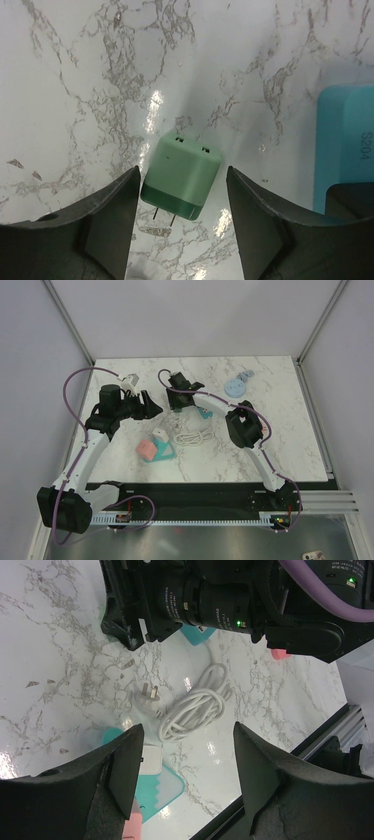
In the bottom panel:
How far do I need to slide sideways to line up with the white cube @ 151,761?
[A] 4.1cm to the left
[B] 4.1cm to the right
A
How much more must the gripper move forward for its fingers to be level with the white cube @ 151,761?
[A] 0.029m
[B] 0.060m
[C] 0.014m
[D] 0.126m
A
